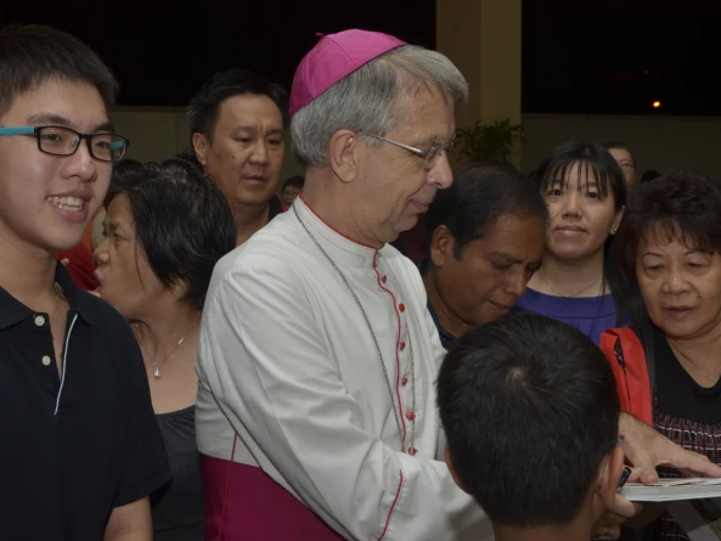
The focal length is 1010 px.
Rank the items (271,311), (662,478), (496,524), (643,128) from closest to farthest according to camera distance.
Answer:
(496,524), (271,311), (662,478), (643,128)

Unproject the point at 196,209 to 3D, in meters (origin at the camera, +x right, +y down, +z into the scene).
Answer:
(-0.41, -0.15, 2.49)

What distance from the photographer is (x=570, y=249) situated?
10.1 ft

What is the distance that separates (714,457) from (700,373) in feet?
0.83

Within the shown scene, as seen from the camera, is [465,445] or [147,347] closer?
[465,445]

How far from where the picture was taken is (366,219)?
6.27ft

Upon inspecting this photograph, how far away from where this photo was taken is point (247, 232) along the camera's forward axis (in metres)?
3.77

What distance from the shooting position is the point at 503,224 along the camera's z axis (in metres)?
2.57

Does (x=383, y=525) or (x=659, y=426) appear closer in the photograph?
(x=383, y=525)

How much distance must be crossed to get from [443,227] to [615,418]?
118 cm

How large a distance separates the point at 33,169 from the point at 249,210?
218 centimetres

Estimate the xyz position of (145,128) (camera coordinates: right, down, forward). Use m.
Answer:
(-2.38, -1.57, 11.14)

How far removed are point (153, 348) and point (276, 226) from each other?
26.7 inches

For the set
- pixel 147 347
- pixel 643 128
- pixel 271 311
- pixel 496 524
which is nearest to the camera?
pixel 496 524

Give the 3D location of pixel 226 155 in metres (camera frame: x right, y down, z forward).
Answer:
(-0.50, -0.43, 3.79)

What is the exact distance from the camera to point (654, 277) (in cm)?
248

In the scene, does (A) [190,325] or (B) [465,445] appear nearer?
(B) [465,445]

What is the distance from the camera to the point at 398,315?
79.8 inches

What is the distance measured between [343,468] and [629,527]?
0.74 m

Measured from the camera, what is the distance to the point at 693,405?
238 cm

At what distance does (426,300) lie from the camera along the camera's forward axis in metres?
2.21

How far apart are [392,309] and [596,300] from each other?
1.18m

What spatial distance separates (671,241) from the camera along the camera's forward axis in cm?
246
